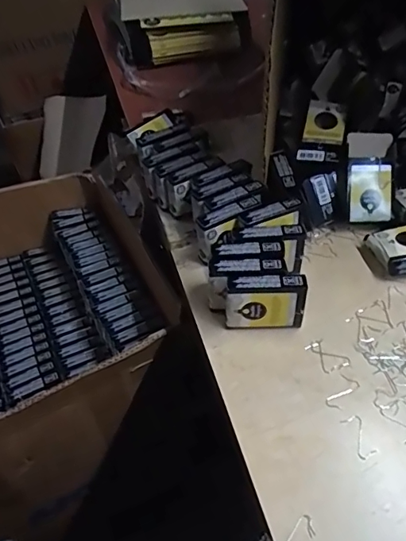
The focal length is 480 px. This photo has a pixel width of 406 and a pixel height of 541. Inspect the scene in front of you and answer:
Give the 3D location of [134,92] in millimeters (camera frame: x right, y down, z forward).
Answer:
(-124, -323, 865)

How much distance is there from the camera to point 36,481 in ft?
1.923

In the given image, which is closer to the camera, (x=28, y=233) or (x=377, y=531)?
(x=377, y=531)

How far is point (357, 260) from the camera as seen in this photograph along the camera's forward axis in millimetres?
525

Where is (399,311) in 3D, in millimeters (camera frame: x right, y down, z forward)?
(193, 40, 472)

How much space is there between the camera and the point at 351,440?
1.259ft

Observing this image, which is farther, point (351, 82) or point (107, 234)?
point (107, 234)

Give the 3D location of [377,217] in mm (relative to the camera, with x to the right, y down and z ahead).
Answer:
(196, -60, 536)

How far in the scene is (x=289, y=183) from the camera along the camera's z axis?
1.715ft

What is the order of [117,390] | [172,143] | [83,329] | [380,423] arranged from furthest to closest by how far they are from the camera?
[83,329] > [172,143] > [117,390] > [380,423]

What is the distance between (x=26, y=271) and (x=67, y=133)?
851 millimetres

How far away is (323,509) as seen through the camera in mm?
347

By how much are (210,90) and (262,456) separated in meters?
0.674

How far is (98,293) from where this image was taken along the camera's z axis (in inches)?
25.92

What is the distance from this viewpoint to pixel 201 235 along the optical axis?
498 mm

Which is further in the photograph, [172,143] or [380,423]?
[172,143]

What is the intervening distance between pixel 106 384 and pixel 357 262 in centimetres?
30.2

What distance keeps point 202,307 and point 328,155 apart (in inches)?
8.93

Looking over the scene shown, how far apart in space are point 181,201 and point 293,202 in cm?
13.6

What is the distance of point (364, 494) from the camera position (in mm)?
352

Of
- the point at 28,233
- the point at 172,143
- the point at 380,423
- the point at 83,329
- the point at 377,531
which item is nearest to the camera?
the point at 377,531

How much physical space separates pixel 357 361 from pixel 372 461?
91 mm

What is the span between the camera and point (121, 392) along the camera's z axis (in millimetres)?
552
